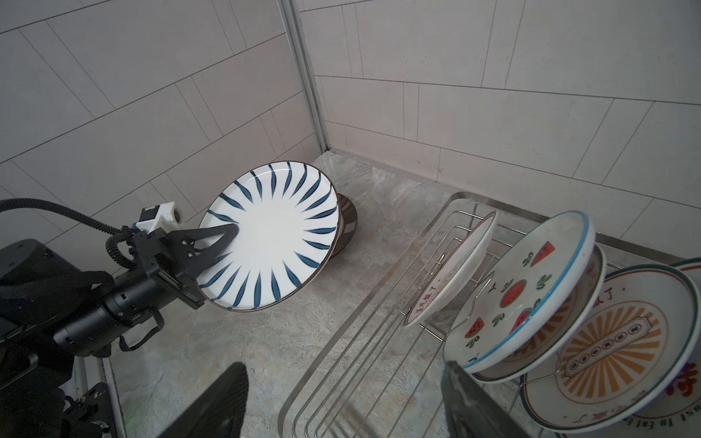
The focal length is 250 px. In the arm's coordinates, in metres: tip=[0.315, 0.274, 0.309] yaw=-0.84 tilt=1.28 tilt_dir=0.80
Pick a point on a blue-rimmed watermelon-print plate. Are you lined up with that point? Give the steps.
Blue-rimmed watermelon-print plate: at (523, 288)
Going straight down, the gripper lands: below the image
Offset right in the image: about 0.175 m
Offset up in the image: about 0.121 m
Image right, in the arm's axes = (cos(yaw), sin(yaw)) = (cos(-0.84), sin(-0.84)) = (0.667, -0.745)
Image up, in the arm's axes = (-sin(yaw), cos(yaw)) = (0.745, 0.667)
Move = offset right * image right + offset up * image up = 0.175 * (0.667, -0.745) + 0.121 * (0.745, 0.667) = (0.207, -0.050) m
Target = tip + move = (0.315, 0.274) + (0.207, -0.050) = (0.522, 0.224) m
Length of the move = sqrt(0.207^2 + (-0.050)^2) = 0.213 m
Lined up (within 0.02 m)? 0.213 >= 0.02, so no
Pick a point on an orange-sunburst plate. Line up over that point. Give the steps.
Orange-sunburst plate: at (614, 341)
Going straight down, the gripper lands: below the image
Offset right in the image: about 0.235 m
Offset up in the image: about 0.070 m
Image right, in the arm's axes = (cos(yaw), sin(yaw)) = (cos(-0.84), sin(-0.84)) = (0.667, -0.745)
Image up, in the arm's axes = (-sin(yaw), cos(yaw)) = (0.745, 0.667)
Move = offset right * image right + offset up * image up = 0.235 * (0.667, -0.745) + 0.070 * (0.745, 0.667) = (0.209, -0.128) m
Target = tip + move = (0.315, 0.274) + (0.209, -0.128) = (0.524, 0.146) m
Length of the move = sqrt(0.209^2 + (-0.128)^2) = 0.245 m
Already lined up (within 0.02 m)? 0.245 >= 0.02, so no
